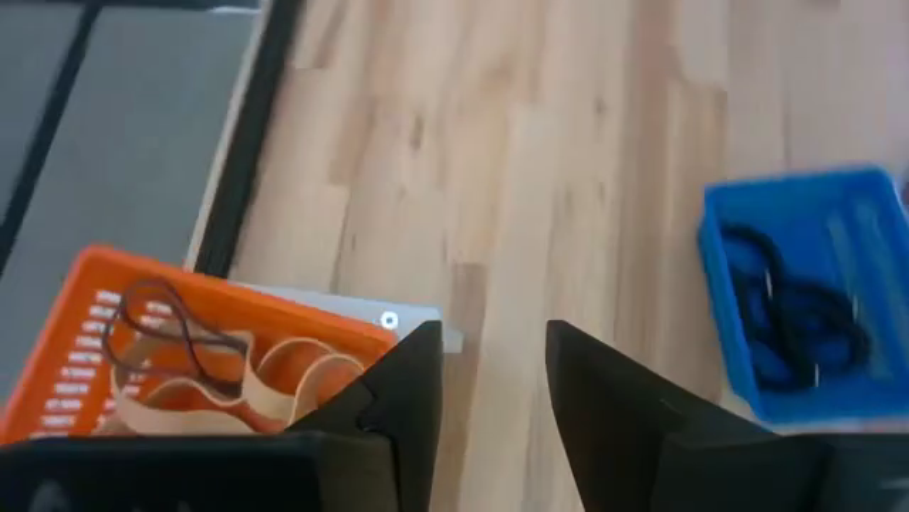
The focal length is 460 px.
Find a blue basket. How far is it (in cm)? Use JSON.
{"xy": [831, 218], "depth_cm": 34.2}
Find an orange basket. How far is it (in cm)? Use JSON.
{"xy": [61, 403], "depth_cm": 21.9}
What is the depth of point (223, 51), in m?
1.529
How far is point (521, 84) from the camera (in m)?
0.410
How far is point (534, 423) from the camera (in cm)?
33.8
